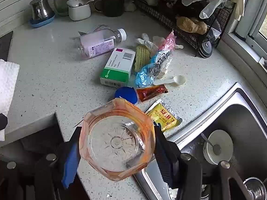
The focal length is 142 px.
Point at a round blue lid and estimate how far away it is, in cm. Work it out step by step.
Pixel: (126, 94)
Edge pixels: (116, 90), (137, 97)
Size in pixels = sqrt((137 - 116)**2 + (97 - 90)**2) = 22 px
Actual size ~ 4.5 cm
Depth = focal length * actual size / size in pixels = 142 * 4.5 / 22 = 29.0 cm
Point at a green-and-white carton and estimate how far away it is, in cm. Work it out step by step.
Pixel: (119, 68)
Edge pixels: (105, 64), (131, 70)
Size in pixels = sqrt((131 - 105)**2 + (70 - 64)**2) = 27 px
Actual size ~ 6.1 cm
Depth = focal length * actual size / size in pixels = 142 * 6.1 / 27 = 32.1 cm
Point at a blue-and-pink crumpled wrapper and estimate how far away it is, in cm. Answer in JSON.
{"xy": [154, 66], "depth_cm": 28.6}
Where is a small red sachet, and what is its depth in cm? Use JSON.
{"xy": [152, 92], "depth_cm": 30.2}
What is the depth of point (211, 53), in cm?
40.1
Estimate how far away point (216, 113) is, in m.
0.282
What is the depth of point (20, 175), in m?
0.055
